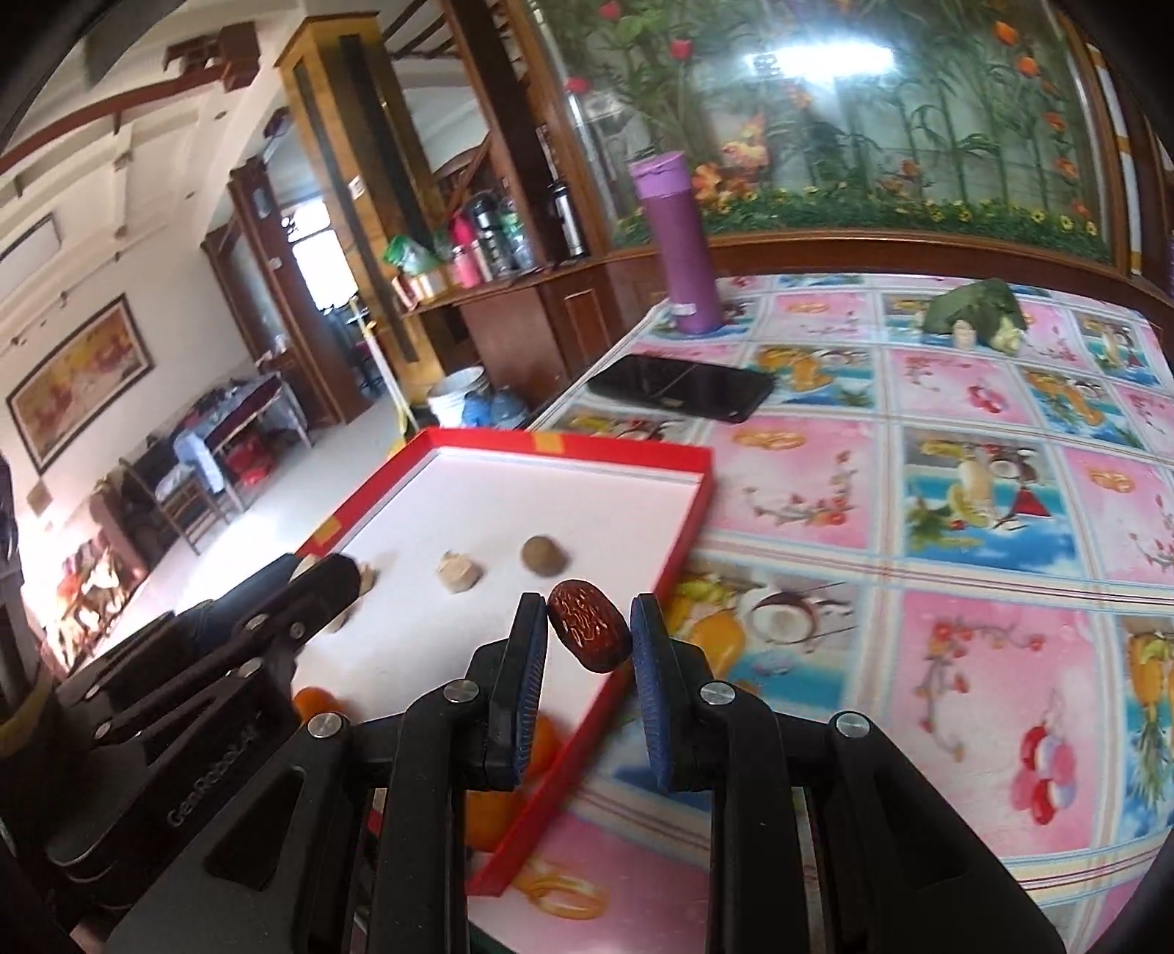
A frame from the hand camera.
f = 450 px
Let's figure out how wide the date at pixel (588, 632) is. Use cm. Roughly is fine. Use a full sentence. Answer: Measured across, the date at pixel (588, 632) comes to 2 centimeters.
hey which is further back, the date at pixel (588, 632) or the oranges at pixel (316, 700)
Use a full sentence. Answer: Between the date at pixel (588, 632) and the oranges at pixel (316, 700), the object deeper in the scene is the oranges.
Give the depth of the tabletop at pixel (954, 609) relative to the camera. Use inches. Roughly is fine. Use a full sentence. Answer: The z-distance from the camera to the tabletop at pixel (954, 609) is 6 inches.
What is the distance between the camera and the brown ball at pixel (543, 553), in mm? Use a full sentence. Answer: The camera is separated from the brown ball at pixel (543, 553) by 243 millimeters.
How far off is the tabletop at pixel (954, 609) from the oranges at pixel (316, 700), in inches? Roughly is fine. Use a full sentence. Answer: The straight-line distance between the oranges at pixel (316, 700) and the tabletop at pixel (954, 609) is 13 inches.
